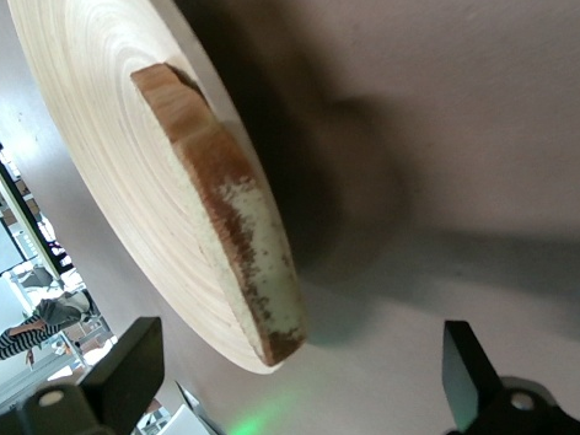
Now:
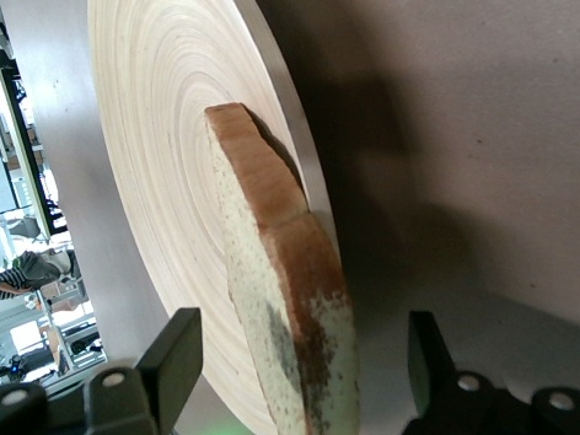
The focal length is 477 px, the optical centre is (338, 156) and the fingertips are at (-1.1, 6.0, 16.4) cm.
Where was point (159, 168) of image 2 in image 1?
[120, 158]
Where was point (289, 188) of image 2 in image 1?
[197, 108]
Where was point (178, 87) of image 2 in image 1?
[114, 71]
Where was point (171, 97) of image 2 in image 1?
[111, 83]
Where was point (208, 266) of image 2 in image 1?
[182, 234]
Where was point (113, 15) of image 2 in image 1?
[37, 16]
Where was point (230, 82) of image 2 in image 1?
[150, 47]
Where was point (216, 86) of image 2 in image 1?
[142, 55]
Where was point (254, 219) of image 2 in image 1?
[168, 138]
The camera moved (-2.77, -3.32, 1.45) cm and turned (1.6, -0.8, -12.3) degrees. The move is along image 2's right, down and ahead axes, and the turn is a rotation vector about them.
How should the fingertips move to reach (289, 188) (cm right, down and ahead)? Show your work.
Same point in image 1: (197, 108)
Lens distortion: small
With the camera's turn undone = (197, 108) rotated by (-1.6, 0.8, 12.3) degrees = (217, 93)
Shift in y = 93 - 188 = -95 px
Pixels from centre = 93 - 156 = -63 px
Depth = (focal length * move down - pixels from centre * move ahead) / shift = (477 * (-3.32) - (-63) * 1.45) / (-95) = (-1583.64 - (-91.35)) / (-95) = -1492.29 / (-95) = 15.7 cm
Right of the camera = (x - centre x) * depth / focal length = (289 - 338) * 15.7 / 477 = -1.6 cm
Down from the camera = (y - centre y) * depth / focal length = (188 - 156) * 15.7 / 477 = 1.1 cm
Offset = (right, down, depth) - fingertips = (-1.6, 1.1, 15.7) - (-1.1, 6.0, 16.4) = (-0.5, -4.9, -0.7) cm
Is that point where the fingertips would close? no
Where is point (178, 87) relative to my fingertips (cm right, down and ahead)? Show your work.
Same point in image 1: (114, 71)
Lens distortion: small
With the camera's turn undone = (114, 71) rotated by (-1.6, 0.8, 12.3) degrees = (145, 41)
Shift in y = 41 - 87 = -46 px
Pixels from centre = 41 - 156 = -115 px
Depth = (focal length * move down - pixels from centre * move ahead) / shift = (477 * (-3.32) - (-115) * 1.45) / (-46) = (-1583.64 - (-166.75)) / (-46) = -1416.89 / (-46) = 30.8 cm
Right of the camera = (x - centre x) * depth / focal length = (178 - 338) * 30.8 / 477 = -10.3 cm
Down from the camera = (y - centre y) * depth / focal length = (87 - 156) * 30.8 / 477 = -4.5 cm
Offset = (right, down, depth) - fingertips = (-10.3, -4.5, 30.8) - (-1.1, 6.0, 16.4) = (-9.2, -10.5, 14.4) cm
Is that point where the fingertips would close? no
